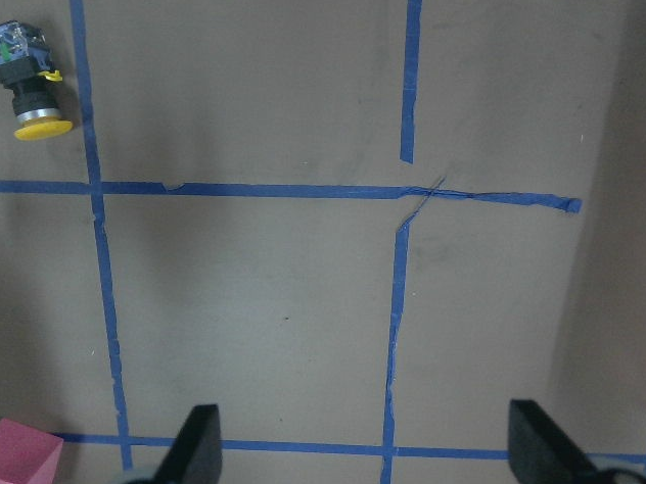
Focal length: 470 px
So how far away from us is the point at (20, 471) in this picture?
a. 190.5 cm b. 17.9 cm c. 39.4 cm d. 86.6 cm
c

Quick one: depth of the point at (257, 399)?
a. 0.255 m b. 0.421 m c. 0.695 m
b

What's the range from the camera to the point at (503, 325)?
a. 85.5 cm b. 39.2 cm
b

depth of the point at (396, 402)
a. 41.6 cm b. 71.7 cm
a

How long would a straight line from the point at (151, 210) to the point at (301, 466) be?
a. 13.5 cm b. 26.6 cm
b

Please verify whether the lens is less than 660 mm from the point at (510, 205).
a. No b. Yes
b

